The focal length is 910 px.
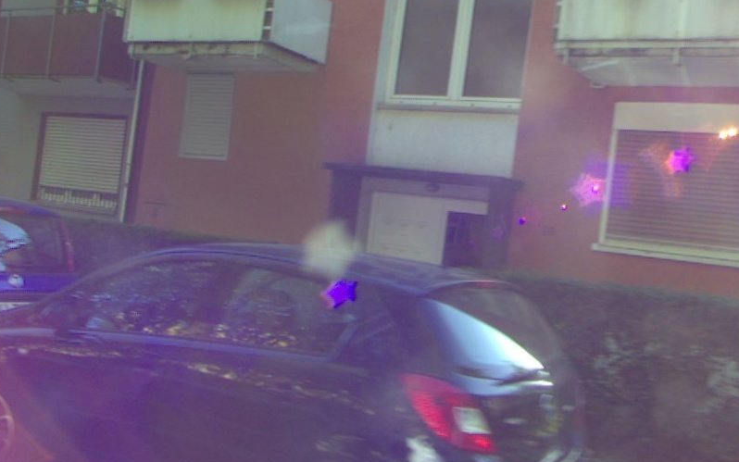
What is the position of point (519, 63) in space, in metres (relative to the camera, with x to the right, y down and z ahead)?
(1.89, -2.02, 11.38)

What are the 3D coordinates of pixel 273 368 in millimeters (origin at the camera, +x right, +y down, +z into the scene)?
(-415, 580, 4034)

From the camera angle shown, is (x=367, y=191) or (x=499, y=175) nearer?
(x=499, y=175)

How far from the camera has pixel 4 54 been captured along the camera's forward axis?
621 inches

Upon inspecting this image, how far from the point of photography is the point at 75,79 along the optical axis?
48.5 ft

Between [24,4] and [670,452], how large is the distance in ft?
48.3

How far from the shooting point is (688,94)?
9.78 metres

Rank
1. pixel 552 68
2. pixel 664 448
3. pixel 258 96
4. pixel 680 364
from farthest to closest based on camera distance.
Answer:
pixel 258 96 → pixel 552 68 → pixel 664 448 → pixel 680 364

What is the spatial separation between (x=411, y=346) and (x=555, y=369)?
88cm

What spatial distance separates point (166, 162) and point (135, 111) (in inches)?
39.5

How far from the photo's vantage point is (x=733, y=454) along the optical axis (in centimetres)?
745

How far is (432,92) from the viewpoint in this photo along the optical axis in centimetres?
1310

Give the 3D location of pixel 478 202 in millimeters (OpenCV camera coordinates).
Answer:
(1397, -344, 11482)

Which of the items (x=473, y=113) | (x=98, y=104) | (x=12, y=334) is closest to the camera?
(x=12, y=334)

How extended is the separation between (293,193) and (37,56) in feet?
17.5

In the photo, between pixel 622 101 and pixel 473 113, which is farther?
pixel 473 113

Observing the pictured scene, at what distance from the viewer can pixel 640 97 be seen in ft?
33.1

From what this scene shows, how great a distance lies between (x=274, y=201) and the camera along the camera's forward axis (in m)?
13.2

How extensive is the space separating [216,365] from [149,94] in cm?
1114

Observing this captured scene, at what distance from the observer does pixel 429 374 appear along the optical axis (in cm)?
376

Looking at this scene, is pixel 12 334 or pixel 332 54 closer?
pixel 12 334

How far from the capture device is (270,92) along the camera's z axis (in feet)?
43.6

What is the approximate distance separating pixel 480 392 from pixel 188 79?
1121cm
